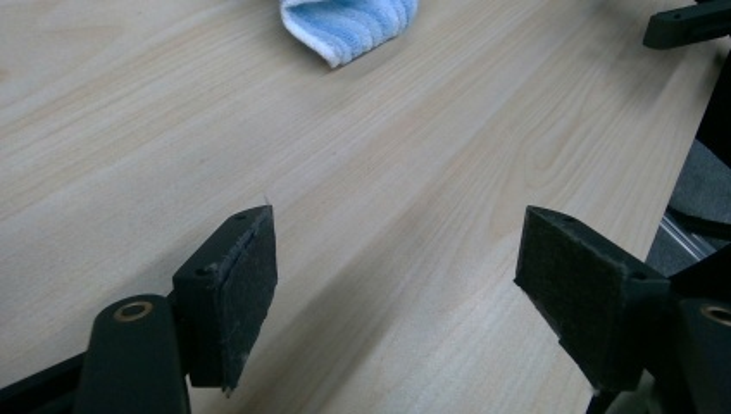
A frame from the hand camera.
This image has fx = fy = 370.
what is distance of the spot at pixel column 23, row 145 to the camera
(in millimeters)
Looks like 120 millimeters.
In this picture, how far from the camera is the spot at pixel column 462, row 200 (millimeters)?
Estimated at 165 millimeters.
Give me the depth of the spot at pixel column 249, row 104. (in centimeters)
Estimated at 15.2 centimeters.
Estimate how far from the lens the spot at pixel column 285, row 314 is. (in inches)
The spot at pixel column 285, row 314 sits about 4.8 inches away.
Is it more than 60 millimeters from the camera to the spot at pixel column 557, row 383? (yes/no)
yes
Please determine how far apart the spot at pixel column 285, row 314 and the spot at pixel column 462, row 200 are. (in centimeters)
They're about 9.0 centimeters apart.
